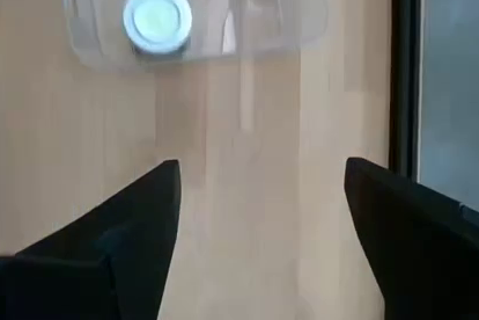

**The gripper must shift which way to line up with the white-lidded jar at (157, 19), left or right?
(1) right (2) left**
2

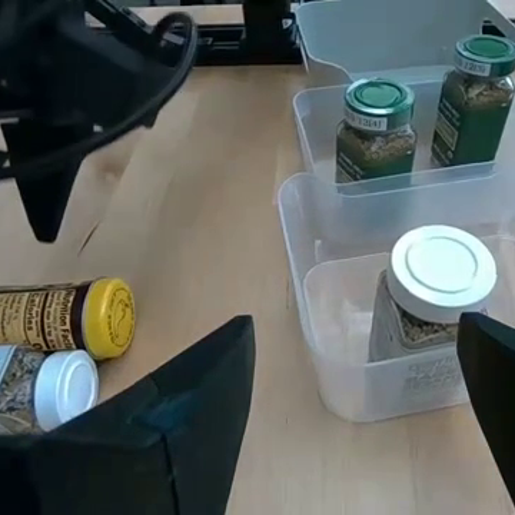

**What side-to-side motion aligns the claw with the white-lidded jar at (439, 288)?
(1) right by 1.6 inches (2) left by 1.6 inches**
1

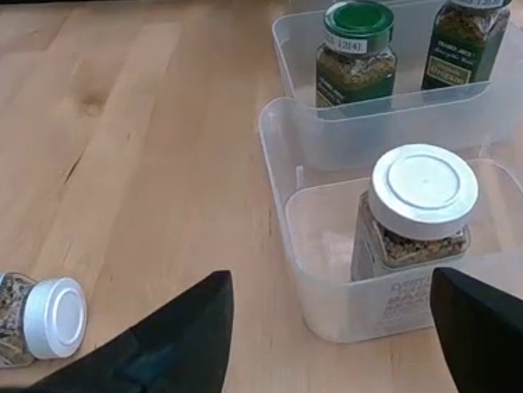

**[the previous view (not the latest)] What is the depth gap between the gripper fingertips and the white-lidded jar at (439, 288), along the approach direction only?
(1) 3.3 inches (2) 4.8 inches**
1

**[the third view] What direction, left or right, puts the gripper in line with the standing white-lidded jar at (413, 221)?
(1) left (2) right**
2

